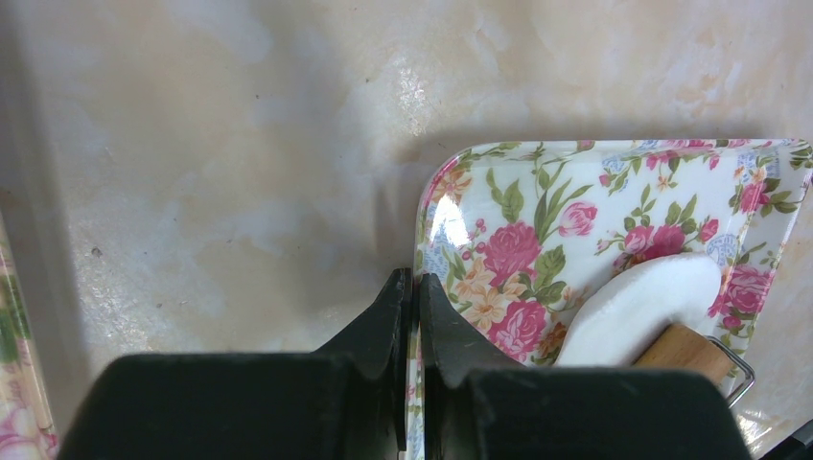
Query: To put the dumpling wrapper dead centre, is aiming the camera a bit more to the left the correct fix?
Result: no
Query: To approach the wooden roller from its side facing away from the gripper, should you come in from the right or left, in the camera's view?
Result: right
